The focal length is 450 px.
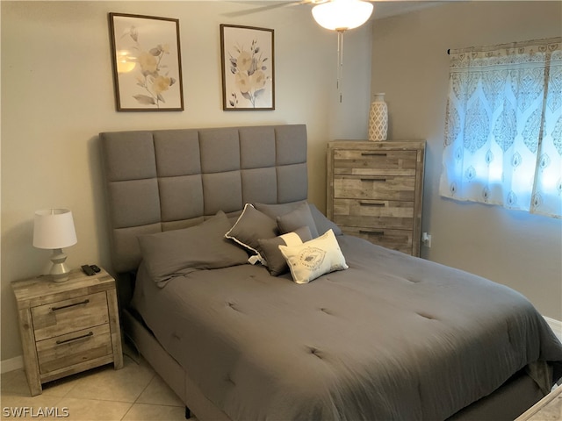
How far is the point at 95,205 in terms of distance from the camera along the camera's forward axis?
3020mm

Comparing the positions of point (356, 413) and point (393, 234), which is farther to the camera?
point (393, 234)

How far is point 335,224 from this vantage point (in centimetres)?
368

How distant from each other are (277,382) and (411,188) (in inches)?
95.6

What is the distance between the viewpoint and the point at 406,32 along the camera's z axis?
3906mm

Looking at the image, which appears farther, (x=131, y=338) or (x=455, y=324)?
(x=131, y=338)

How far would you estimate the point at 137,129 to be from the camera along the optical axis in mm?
3113

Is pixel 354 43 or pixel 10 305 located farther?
pixel 354 43

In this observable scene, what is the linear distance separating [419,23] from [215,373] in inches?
129

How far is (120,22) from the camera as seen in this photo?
291cm

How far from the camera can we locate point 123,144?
289 centimetres

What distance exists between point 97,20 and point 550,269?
3.55 meters

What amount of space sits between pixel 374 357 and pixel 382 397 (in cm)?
15

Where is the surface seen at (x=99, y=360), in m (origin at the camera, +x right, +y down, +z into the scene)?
(-1.13, 0.94, 2.80)

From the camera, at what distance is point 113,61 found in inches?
116

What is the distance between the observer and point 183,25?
10.4 ft

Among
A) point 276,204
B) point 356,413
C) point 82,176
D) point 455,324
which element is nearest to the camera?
point 356,413

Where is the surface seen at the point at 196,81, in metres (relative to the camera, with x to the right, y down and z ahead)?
(-0.63, -0.96, 3.32)

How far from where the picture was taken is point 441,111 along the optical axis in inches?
148

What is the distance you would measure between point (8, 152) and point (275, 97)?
2.00 metres

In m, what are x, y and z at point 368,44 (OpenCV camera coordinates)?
(0.82, -1.56, 4.20)

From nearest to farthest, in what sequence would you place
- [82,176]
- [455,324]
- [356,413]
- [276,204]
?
[356,413] < [455,324] < [82,176] < [276,204]

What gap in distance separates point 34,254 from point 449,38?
345cm
